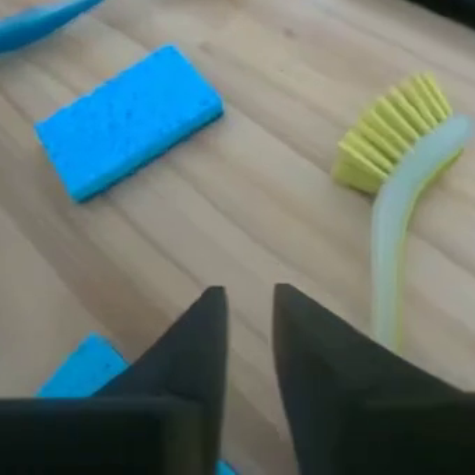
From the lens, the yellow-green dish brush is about 21.5cm away.
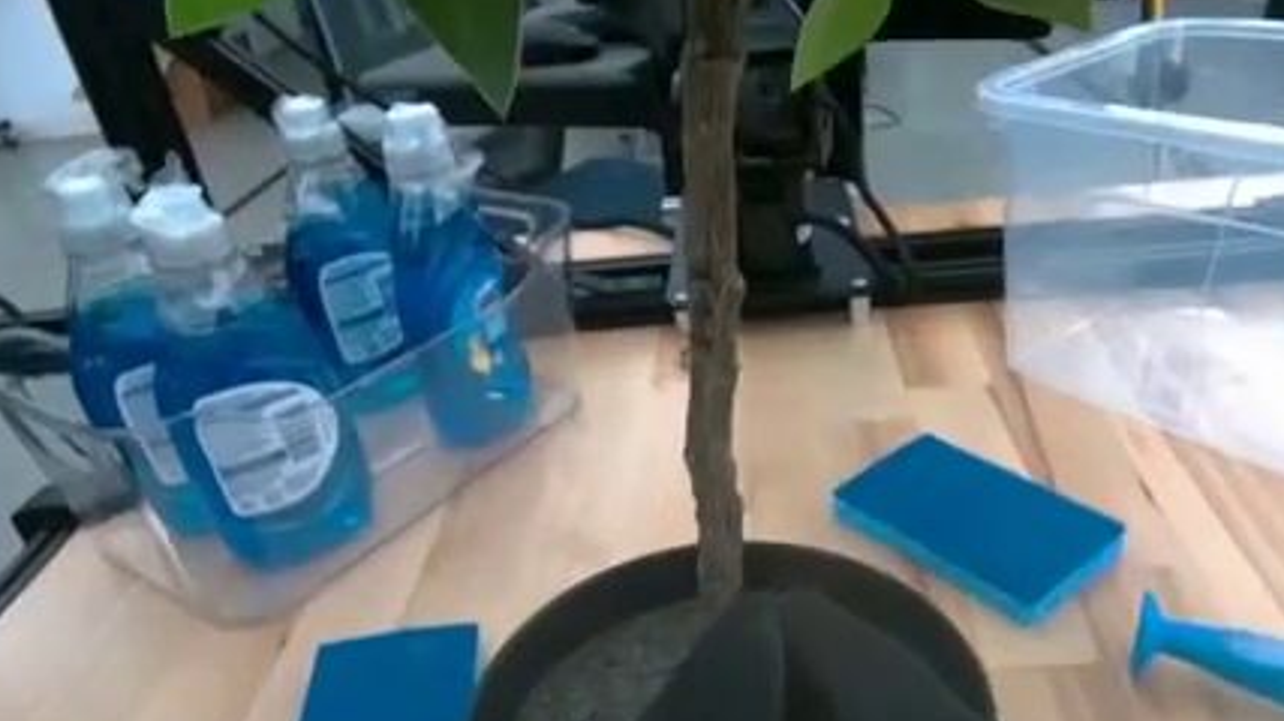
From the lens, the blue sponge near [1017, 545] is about 38.8cm away.
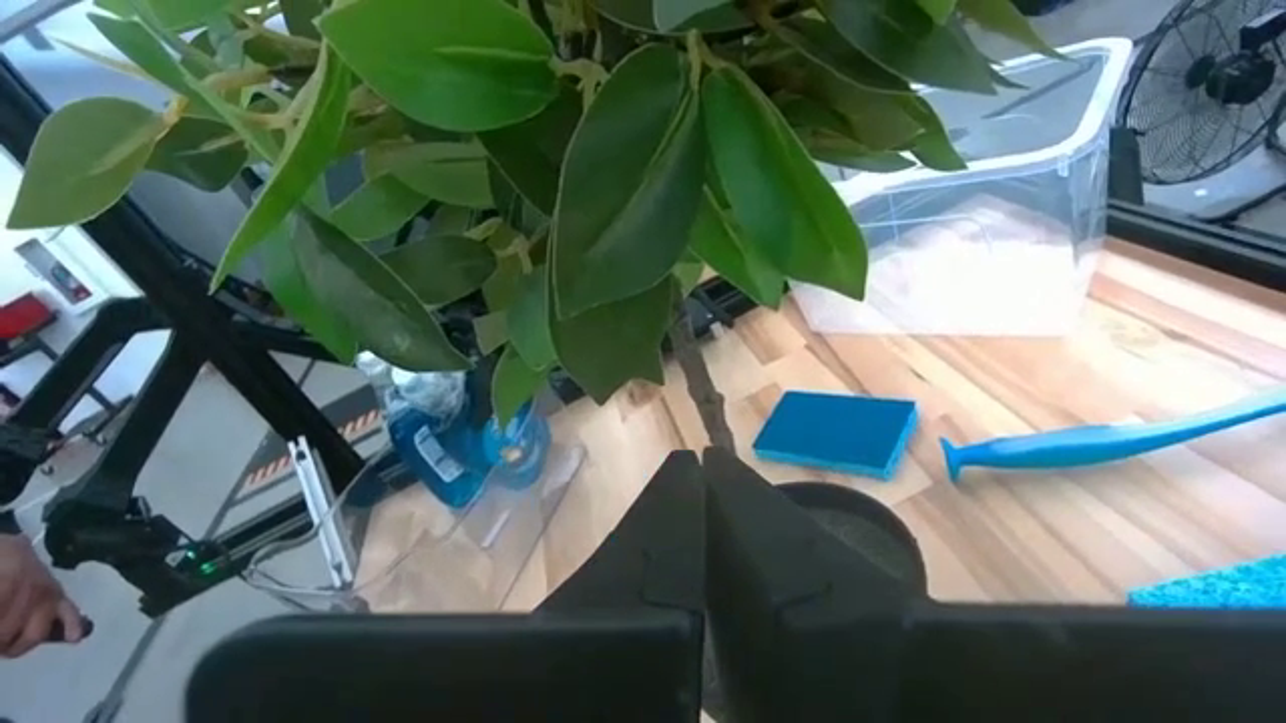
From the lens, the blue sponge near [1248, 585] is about 28.0cm away.
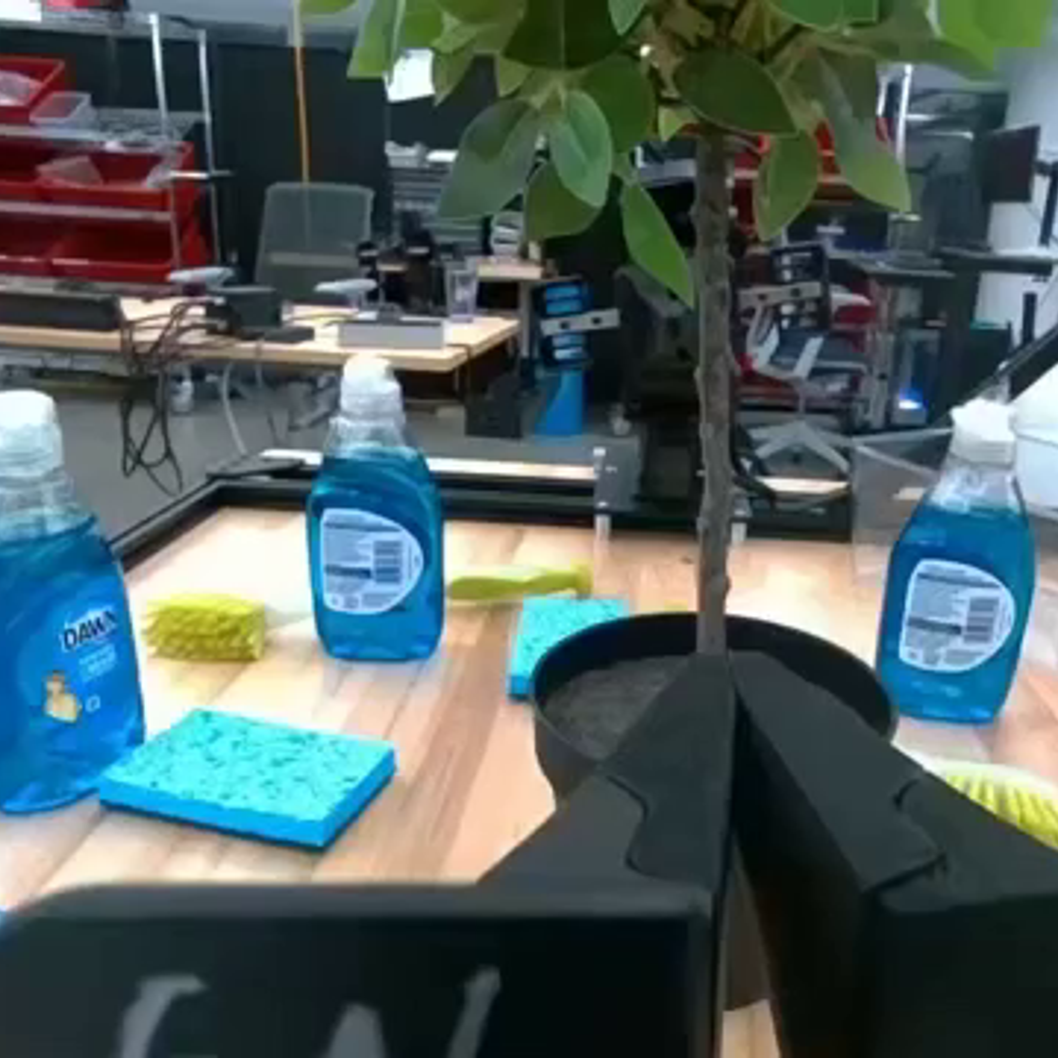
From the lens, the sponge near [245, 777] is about 39.4cm away.
